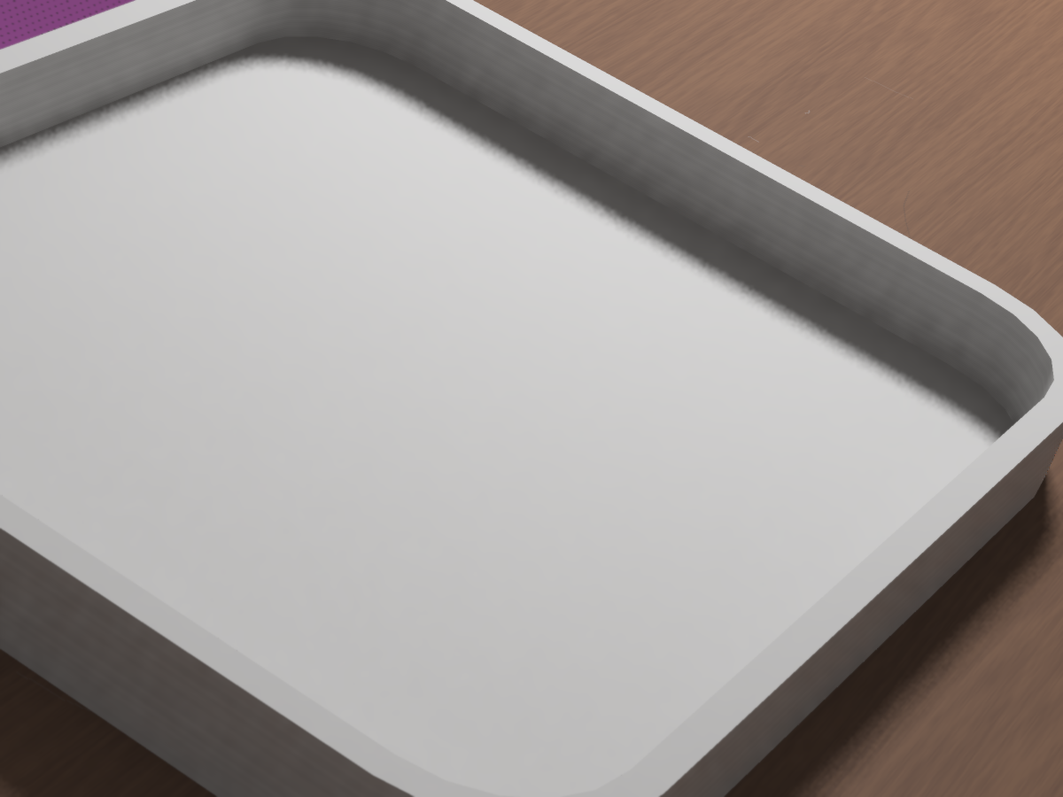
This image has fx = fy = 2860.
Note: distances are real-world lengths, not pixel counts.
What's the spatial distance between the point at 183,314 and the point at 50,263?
Approximately 3.1 centimetres.

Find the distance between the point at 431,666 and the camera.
Approximately 53.2 centimetres.

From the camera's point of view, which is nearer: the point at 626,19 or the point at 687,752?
The point at 687,752.

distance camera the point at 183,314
Approximately 60.8 centimetres.

